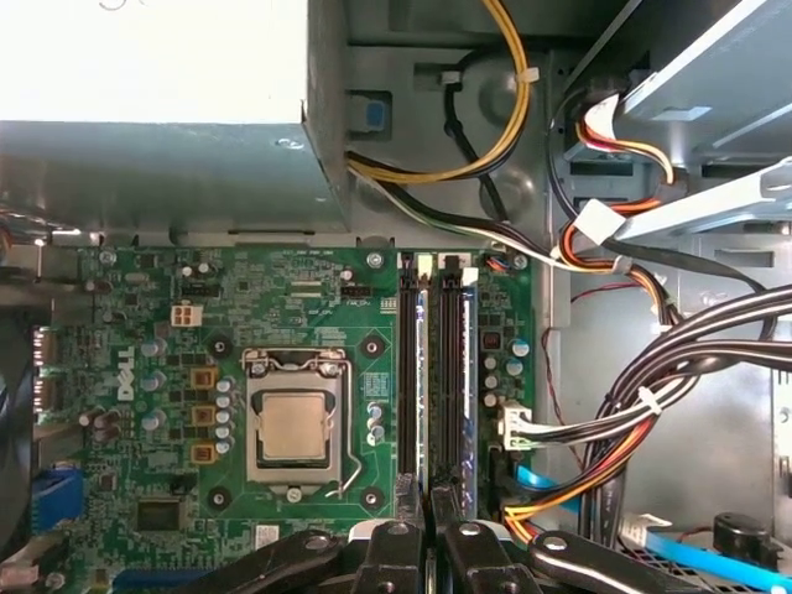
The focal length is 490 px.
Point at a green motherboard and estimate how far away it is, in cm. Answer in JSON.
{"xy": [229, 378], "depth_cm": 24.1}
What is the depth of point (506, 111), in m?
0.260
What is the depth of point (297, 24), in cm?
10.3
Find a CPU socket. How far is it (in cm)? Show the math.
Pixel: (298, 386)
Endpoints: (297, 349), (297, 485)
Apparent size = 485 - 349 = 136 px
Actual size ≈ 6.6 cm
Distance = focal length × actual size / apparent size = 490 × 6.6 / 136 = 23.8 cm
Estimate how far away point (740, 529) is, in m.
0.233
